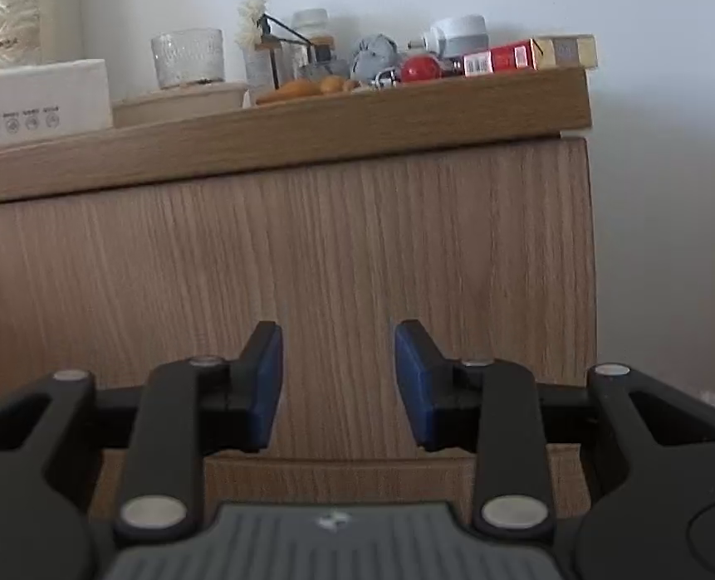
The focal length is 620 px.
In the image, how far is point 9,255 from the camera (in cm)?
29.4

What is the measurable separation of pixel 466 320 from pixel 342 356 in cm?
5.6

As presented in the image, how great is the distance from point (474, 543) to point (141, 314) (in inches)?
10.10

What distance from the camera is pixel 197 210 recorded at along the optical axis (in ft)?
0.861

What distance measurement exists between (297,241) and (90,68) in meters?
0.243

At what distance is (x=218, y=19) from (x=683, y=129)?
0.567 meters

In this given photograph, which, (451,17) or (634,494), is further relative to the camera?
(451,17)

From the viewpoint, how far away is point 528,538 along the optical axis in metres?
0.058

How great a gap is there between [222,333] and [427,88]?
143mm

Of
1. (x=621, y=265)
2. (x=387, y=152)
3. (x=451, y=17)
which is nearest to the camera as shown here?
(x=387, y=152)

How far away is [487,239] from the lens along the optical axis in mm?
242

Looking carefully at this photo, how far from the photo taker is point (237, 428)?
0.093 meters

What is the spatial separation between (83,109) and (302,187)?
9.01 inches

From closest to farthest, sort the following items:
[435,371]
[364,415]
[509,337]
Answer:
[435,371]
[509,337]
[364,415]

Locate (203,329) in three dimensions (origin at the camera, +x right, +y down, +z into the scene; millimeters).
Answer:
(-71, 20, 281)

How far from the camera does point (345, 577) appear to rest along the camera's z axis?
0.053 metres

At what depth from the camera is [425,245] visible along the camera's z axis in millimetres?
248

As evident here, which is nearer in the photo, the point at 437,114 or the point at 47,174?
the point at 437,114

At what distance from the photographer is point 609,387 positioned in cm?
8.9

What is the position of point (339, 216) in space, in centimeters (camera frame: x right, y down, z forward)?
(-0.7, -3.0, 25.1)

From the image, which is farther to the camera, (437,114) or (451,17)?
(451,17)

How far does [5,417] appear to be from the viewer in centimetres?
7.9

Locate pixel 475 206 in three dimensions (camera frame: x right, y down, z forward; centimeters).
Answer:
(4.7, -3.2, 23.9)
